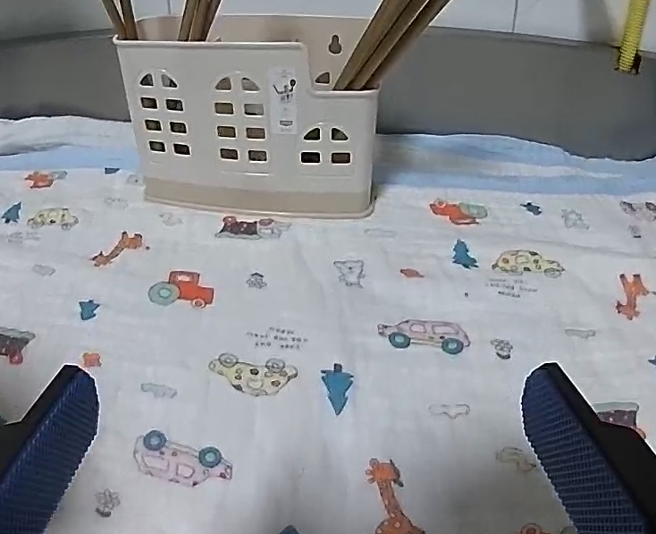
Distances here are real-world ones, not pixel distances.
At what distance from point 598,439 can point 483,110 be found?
0.462 meters

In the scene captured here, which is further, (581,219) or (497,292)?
(581,219)

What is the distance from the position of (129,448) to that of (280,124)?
9.36 inches

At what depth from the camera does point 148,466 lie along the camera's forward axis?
26.3 cm

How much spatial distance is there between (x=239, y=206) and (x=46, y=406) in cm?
35.1

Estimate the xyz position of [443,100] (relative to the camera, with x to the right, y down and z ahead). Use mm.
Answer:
(110, -155, 494)

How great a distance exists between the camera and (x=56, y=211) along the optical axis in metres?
0.430

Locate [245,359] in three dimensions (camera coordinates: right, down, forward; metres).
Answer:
(-0.049, 0.055, 0.321)

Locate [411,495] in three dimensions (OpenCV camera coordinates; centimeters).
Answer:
(4.2, 11.4, 25.5)

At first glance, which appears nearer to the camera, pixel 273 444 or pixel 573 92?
pixel 273 444

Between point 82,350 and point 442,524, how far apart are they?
0.768 feet

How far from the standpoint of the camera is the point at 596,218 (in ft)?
1.407

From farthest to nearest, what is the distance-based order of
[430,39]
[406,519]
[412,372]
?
[430,39]
[412,372]
[406,519]

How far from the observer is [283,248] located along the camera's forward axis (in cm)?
39.8

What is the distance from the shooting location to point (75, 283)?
1.197 ft

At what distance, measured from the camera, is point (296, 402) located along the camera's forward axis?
297mm

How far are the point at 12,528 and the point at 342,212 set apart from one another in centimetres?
37.5

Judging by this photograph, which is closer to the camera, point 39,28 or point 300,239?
point 300,239

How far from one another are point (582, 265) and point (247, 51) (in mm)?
287

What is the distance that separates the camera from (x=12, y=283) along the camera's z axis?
36.2 cm

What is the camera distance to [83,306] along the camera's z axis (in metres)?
0.347

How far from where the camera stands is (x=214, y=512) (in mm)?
246

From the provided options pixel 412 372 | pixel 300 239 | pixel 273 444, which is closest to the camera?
pixel 273 444
